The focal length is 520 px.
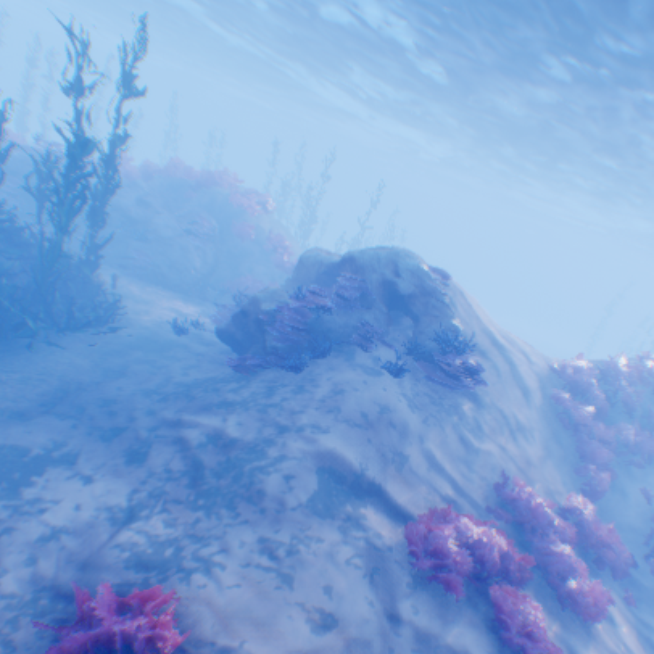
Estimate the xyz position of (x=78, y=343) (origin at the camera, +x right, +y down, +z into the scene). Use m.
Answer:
(-5.90, 0.52, 13.13)

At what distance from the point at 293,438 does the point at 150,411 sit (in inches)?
121

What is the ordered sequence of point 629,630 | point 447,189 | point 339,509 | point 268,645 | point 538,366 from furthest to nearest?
point 447,189, point 538,366, point 629,630, point 339,509, point 268,645

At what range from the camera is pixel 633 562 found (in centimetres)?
1127

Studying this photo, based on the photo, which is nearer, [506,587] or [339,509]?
[506,587]

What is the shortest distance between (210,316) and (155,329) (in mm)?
1672

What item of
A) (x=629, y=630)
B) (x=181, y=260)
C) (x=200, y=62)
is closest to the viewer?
(x=629, y=630)

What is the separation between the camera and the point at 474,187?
62.3m

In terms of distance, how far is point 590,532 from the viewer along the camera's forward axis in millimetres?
10636

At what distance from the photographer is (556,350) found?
1958 inches

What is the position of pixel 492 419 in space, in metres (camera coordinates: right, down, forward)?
(3.96, 2.25, 11.79)

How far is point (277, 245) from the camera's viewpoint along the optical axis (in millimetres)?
23688

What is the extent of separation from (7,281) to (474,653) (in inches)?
511

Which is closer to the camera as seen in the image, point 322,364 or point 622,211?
point 322,364

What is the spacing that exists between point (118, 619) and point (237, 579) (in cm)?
167

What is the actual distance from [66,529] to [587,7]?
18075 mm

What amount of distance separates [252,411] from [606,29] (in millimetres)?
15427

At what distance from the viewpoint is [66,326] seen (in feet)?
45.0

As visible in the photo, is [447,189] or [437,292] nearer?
[437,292]

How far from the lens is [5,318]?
43.1 feet

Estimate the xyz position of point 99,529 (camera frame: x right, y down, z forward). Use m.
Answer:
(-3.46, 3.15, 7.98)

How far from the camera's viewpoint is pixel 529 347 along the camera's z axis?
15.0m

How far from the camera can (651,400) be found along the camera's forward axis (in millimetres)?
15472
